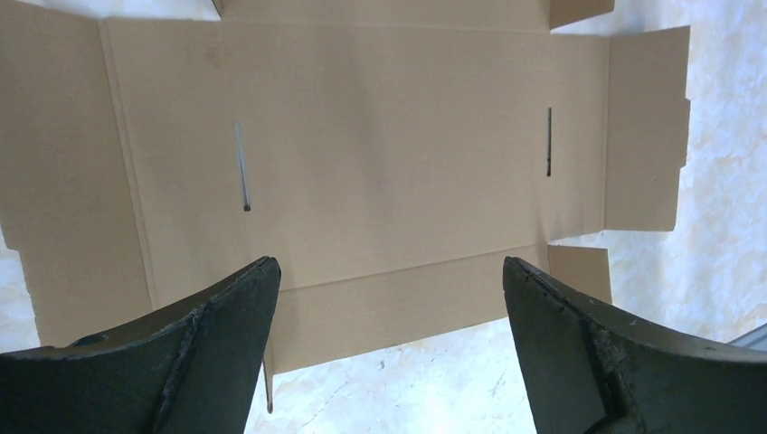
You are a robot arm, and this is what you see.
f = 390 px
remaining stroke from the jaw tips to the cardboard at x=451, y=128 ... 17.5 cm
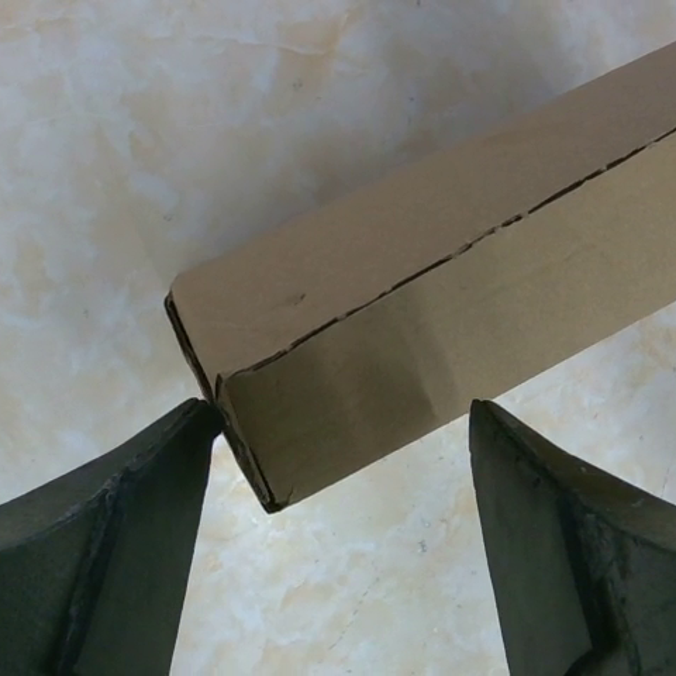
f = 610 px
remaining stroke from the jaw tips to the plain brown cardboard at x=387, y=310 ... 1.7 cm
